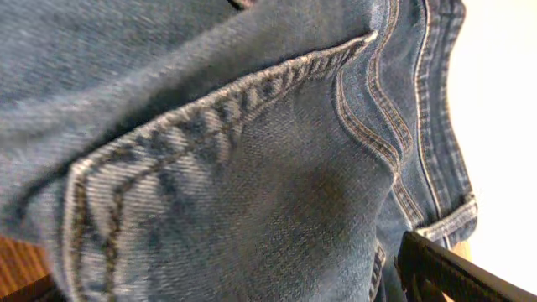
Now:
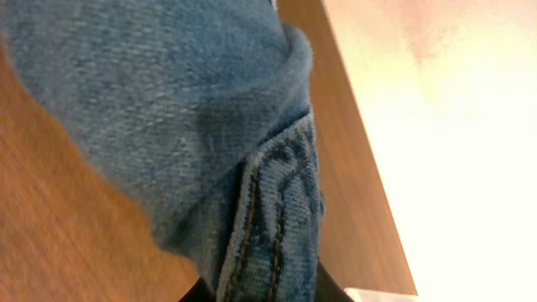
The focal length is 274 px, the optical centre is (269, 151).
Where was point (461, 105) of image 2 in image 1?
out of view
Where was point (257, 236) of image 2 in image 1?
moved
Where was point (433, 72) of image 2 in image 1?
out of view
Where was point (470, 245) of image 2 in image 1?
out of view
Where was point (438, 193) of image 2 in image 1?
out of view
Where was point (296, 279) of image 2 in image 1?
on the gripper
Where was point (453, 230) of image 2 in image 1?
out of view
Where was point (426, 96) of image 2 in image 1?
out of view
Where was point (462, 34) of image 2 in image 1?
out of view
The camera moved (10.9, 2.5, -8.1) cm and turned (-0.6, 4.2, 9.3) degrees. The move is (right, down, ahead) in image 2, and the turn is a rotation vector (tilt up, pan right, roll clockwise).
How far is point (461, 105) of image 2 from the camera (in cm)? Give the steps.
In image 1: out of view, so can't triangulate
Depth ≈ 44.1 cm
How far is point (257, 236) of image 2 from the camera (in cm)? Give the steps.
In image 1: it moved, so can't triangulate
Depth ≈ 7.0 cm
